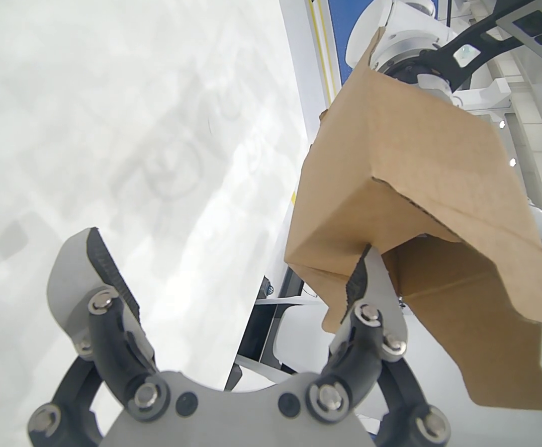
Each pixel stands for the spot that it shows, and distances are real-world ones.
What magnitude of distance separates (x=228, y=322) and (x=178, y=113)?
30.7cm

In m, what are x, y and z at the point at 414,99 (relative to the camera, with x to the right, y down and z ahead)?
(0.067, -0.058, 0.121)

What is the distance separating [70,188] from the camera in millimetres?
160

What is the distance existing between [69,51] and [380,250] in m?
0.244

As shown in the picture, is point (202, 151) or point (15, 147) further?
point (202, 151)

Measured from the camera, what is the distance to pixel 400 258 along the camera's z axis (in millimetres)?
167

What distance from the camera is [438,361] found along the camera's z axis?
402 mm

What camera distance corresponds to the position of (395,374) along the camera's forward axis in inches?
3.06

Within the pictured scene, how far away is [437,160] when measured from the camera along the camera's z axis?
10.5 cm

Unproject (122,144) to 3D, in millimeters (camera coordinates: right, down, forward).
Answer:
(-129, -70, 198)

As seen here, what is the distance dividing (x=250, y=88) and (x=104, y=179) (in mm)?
291

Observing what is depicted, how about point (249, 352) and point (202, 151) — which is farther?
point (249, 352)

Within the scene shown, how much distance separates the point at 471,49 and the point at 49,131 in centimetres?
32.8

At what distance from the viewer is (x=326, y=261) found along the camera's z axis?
140 millimetres

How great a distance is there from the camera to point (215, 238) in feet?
1.089

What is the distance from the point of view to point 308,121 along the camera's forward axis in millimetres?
2546

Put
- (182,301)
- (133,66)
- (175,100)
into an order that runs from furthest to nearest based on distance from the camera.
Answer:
(182,301) > (175,100) > (133,66)

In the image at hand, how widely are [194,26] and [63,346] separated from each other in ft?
1.136

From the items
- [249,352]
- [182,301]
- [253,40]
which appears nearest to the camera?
[182,301]

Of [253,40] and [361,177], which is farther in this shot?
[253,40]

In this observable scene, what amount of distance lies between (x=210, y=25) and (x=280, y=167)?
289mm

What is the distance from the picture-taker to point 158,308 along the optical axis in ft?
0.793

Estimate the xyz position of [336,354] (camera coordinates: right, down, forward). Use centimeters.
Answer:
(2.2, 4.3, 7.9)
